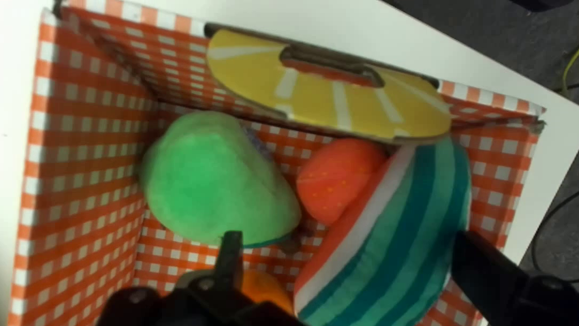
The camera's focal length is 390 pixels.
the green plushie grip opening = 7.0 cm
